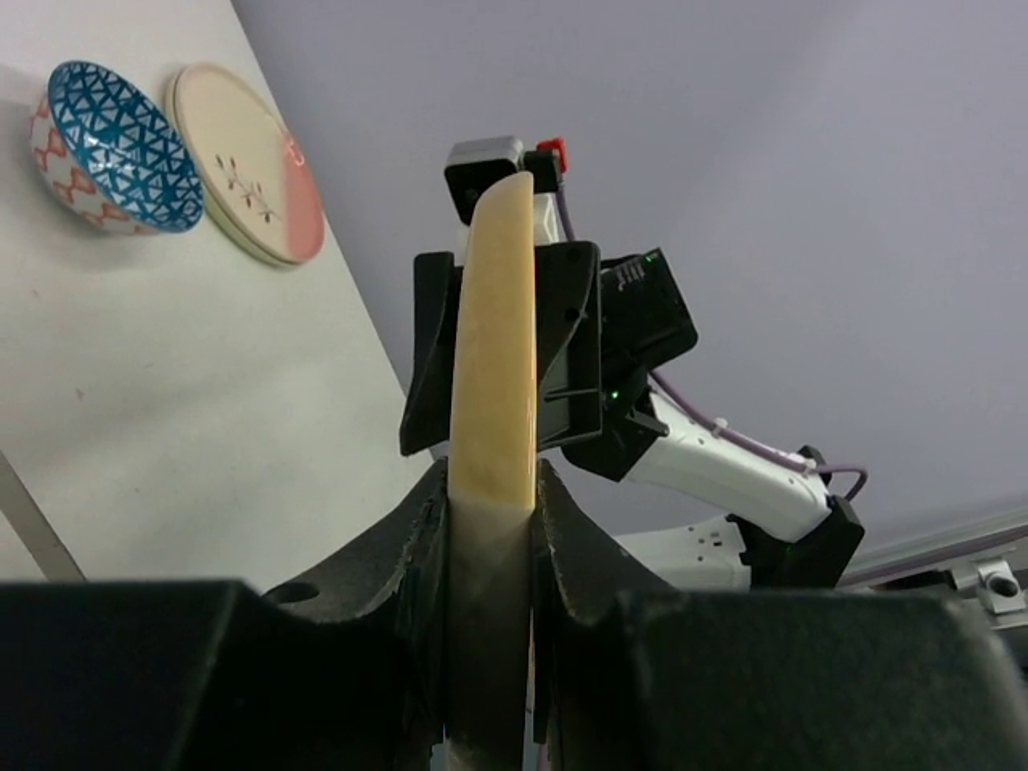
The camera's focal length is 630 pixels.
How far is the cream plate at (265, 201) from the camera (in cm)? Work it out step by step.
Physical size ≈ 21.0 cm
Opposite edges: (209, 65), (288, 263)
Size in the image = √((288 - 209)² + (263 - 65)²) = 213 px
Distance = focal length · physical size / size in the image = 630 · 21.0 / 213 = 62.1 cm
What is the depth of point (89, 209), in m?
0.390
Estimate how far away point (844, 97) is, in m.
0.718
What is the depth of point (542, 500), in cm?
10.9
